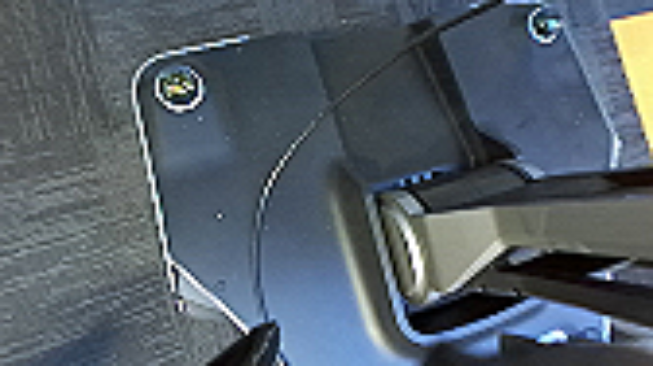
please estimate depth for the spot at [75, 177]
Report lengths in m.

0.617 m.

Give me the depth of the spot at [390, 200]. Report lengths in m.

0.378 m.

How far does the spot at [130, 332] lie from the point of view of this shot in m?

0.612 m.

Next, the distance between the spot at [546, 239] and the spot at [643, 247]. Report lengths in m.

0.052 m.

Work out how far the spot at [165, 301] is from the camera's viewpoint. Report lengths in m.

0.630 m.

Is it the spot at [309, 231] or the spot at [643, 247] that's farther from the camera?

The spot at [309, 231].

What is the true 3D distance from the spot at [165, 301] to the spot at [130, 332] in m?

0.076 m.

